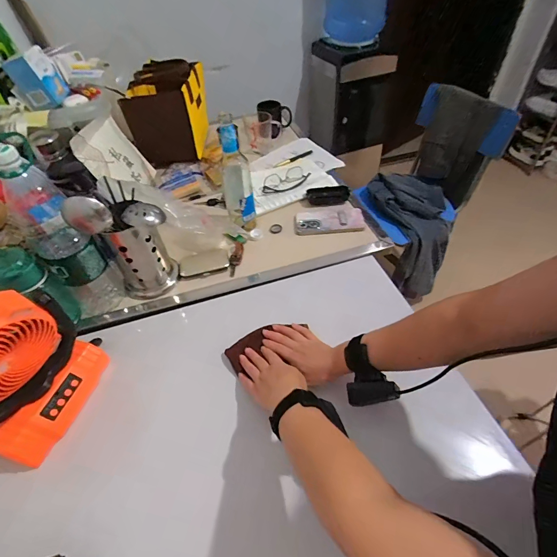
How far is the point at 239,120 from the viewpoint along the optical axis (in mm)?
1113

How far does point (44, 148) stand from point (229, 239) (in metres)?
0.471

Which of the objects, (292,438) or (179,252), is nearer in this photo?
(292,438)

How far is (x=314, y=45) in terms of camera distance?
1509mm

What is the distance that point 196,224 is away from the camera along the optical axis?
0.712 m

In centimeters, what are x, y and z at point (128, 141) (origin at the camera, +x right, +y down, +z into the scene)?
(-43.0, -39.3, 95.8)

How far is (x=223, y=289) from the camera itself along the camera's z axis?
2.344ft

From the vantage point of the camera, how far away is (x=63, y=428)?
1.672 feet

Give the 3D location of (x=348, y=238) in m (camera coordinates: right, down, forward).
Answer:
(0.168, -0.097, 0.801)

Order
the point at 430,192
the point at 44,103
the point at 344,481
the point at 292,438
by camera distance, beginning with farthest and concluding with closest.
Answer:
1. the point at 430,192
2. the point at 44,103
3. the point at 292,438
4. the point at 344,481

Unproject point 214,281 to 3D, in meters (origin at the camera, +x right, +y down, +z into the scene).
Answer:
(-0.139, 0.007, 0.720)

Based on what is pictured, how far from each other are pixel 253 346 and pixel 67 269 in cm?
35.2

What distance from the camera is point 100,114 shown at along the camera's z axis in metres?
0.877

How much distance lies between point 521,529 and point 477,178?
119.6cm

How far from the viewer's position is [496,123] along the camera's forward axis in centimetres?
111.9

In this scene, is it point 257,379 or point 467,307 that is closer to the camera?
point 467,307

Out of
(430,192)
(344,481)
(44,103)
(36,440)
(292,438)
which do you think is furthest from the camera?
(430,192)

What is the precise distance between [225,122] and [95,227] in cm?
31.7

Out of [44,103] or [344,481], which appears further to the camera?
[44,103]

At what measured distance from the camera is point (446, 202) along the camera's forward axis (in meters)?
1.330

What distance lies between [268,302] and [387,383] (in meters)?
0.333

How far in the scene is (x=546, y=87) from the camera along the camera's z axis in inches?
73.23

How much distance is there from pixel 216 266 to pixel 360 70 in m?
1.257
